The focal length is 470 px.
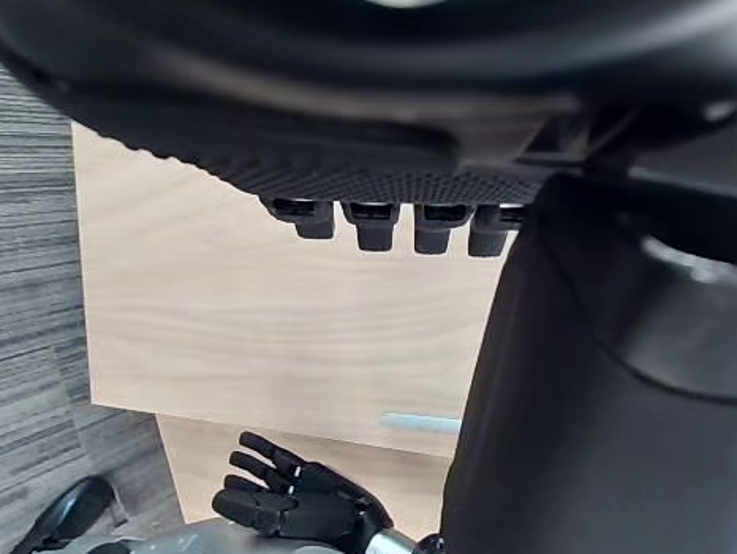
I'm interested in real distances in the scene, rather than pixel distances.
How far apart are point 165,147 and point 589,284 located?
0.186 feet

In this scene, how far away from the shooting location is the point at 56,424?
0.784 metres

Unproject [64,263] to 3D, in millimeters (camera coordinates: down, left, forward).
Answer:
(-21, 485, 802)

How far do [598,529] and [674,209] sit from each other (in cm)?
3.4

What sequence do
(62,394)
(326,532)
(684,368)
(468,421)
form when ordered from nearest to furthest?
(684,368) → (468,421) → (326,532) → (62,394)

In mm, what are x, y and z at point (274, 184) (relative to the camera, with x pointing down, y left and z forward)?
(-16, 16, 83)

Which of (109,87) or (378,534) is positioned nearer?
(109,87)

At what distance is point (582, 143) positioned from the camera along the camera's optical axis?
0.173 feet

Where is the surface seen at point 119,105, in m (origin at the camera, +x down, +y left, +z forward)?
(-0.019, 0.028, 0.056)

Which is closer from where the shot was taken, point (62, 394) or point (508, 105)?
point (508, 105)

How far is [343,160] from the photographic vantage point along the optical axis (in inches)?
2.50

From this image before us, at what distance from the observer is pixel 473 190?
75 millimetres

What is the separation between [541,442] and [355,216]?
0.093 m

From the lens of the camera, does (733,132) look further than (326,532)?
No

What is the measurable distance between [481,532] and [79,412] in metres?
0.916

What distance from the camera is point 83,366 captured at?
0.815 metres

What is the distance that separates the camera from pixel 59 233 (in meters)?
0.800

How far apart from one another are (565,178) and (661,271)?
0.067 ft

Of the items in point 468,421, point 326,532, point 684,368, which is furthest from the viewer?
point 326,532

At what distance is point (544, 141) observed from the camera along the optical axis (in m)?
0.053

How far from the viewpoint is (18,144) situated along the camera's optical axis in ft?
2.511

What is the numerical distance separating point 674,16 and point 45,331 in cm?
91.3

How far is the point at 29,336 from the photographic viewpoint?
0.764 metres
